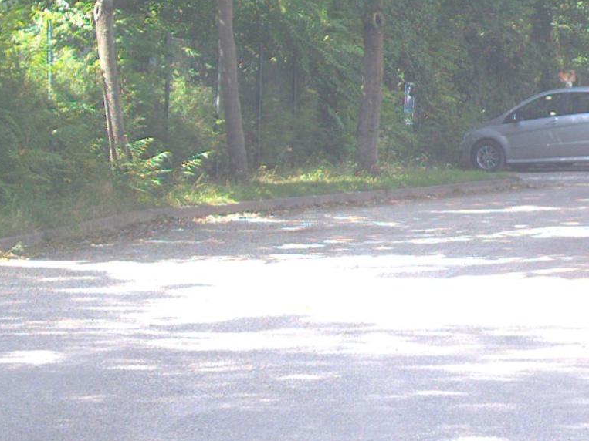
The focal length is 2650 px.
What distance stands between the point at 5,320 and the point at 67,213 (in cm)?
731

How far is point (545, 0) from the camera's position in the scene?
4976 centimetres

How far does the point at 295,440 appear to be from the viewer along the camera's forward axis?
12.2 meters

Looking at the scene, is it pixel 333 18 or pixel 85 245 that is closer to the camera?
pixel 85 245

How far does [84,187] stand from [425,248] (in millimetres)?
4650

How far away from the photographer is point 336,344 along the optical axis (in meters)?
16.5

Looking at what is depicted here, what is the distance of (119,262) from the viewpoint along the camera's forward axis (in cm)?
2283

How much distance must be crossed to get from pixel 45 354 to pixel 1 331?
1.58m

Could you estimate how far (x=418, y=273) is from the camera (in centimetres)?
2197

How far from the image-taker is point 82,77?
30242mm

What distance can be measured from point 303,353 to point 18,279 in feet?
18.7

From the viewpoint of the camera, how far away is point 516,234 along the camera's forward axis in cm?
2634

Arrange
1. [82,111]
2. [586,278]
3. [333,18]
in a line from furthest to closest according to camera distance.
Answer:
[333,18] > [82,111] > [586,278]

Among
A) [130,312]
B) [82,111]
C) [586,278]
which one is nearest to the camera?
[130,312]

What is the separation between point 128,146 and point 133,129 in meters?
1.02

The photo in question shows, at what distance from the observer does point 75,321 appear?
58.7ft

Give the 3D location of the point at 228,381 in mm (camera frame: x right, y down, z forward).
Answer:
(-362, 874, 14527)

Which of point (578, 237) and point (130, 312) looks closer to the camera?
point (130, 312)

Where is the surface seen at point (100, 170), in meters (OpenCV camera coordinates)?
(-2.06, -0.53, 28.13)

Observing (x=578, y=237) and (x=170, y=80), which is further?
(x=170, y=80)

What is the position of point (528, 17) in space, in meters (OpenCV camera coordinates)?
(4.69, -4.05, 52.83)

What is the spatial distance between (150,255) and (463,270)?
3034 millimetres

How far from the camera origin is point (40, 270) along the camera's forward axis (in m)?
22.1
